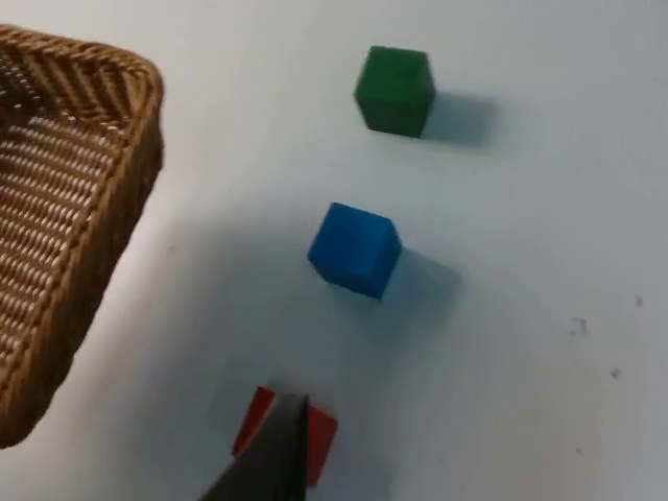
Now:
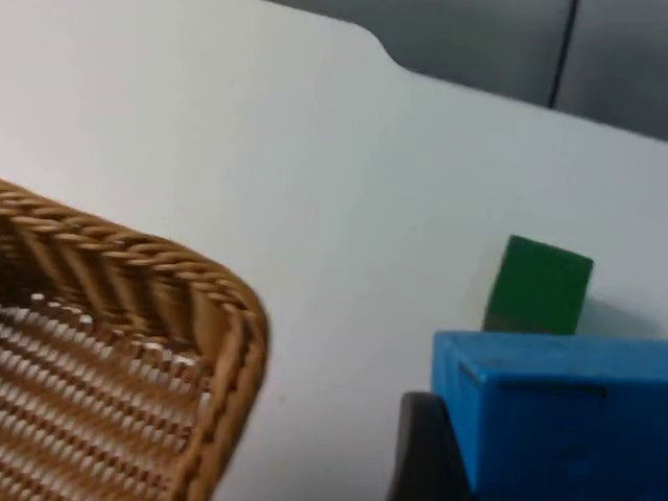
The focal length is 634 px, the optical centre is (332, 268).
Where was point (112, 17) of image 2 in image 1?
out of view
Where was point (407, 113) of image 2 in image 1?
out of view
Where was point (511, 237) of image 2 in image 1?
[373, 47]
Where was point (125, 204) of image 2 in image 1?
hidden
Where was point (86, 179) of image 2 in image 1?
hidden
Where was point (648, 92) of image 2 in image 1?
out of view
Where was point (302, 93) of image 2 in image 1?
out of view
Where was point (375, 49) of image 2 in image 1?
out of view
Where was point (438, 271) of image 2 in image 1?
[339, 90]
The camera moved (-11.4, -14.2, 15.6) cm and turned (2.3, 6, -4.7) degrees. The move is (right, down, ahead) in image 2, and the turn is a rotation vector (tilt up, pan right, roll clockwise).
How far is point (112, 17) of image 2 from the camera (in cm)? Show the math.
In image 1: out of view, so can't triangulate
Estimated depth ~ 56.0 cm
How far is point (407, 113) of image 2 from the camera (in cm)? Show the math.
In image 1: out of view, so can't triangulate
Estimated depth ~ 48.1 cm
